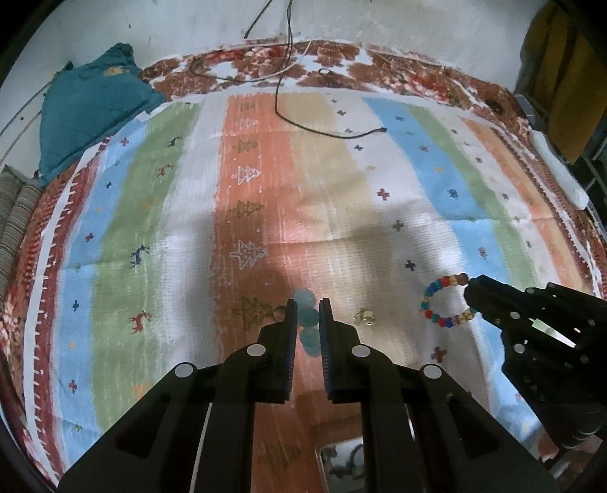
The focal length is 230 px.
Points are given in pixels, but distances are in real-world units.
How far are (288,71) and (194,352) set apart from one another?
67.4 cm

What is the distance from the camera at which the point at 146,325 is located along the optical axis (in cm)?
20.0

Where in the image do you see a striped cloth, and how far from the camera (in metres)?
(334, 197), 0.303 metres

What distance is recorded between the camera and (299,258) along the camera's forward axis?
0.259 m

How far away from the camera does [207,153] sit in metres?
0.329

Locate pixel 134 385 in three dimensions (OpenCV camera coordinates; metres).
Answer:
(-0.184, 0.143, 0.165)

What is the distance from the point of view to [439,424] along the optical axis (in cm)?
4.2

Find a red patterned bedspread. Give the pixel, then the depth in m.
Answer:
(341, 64), 0.546 m

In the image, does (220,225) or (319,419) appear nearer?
(319,419)

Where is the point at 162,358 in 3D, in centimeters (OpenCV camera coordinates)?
(-14.9, 11.1, 18.6)

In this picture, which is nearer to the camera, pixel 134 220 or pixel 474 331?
pixel 474 331

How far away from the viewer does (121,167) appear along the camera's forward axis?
1.026ft

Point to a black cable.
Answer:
[326,134]

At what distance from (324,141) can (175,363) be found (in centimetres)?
38.2

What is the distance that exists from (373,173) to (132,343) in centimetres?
39.5

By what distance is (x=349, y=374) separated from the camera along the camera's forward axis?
0.070m

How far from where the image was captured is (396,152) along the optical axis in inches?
14.53

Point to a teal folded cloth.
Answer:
[90, 110]

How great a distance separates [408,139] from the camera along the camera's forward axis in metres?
0.398

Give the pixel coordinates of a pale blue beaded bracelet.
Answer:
(308, 317)

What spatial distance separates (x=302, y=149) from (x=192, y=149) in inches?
7.39
